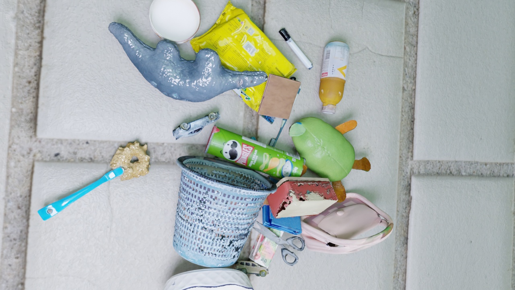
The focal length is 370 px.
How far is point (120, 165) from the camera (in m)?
0.768
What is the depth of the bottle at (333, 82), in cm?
98.8
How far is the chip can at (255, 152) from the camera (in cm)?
88.6
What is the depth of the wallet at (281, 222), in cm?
91.5
